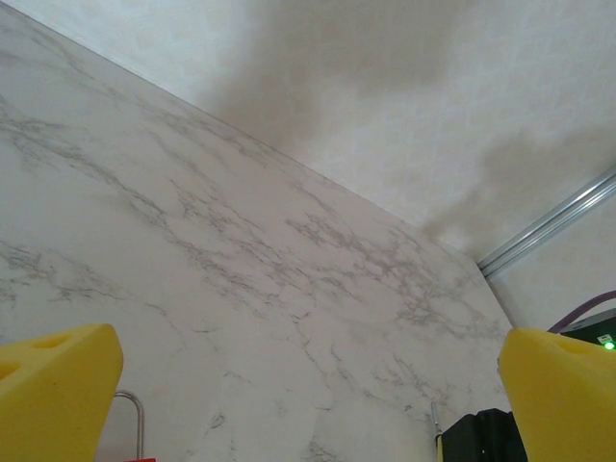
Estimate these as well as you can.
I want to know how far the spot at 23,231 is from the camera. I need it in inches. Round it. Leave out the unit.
11
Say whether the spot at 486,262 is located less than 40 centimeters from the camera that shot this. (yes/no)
no
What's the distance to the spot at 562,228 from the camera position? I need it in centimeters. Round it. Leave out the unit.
80
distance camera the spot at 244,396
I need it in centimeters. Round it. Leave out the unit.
30
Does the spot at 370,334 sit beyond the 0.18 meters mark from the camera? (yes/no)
yes
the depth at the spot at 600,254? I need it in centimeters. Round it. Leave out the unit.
73
